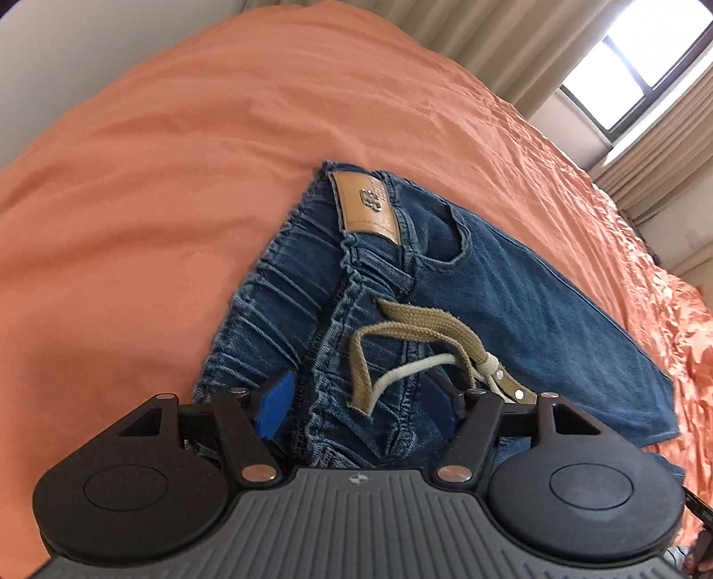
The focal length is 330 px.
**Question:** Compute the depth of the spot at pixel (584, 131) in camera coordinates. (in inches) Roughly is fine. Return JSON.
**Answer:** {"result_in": 52}

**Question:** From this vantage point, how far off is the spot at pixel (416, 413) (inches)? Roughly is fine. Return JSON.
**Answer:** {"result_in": 6}

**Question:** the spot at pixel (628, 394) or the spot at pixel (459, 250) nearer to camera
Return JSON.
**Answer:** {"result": "spot at pixel (459, 250)"}

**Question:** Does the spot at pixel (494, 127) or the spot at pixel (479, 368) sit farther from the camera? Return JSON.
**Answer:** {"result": "spot at pixel (494, 127)"}

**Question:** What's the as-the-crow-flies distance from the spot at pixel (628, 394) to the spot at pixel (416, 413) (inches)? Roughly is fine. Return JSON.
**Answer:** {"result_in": 18}

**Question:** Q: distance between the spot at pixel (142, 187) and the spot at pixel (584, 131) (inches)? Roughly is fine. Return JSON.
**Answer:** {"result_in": 77}

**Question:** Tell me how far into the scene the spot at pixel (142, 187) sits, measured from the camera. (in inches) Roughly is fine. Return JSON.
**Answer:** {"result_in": 6}

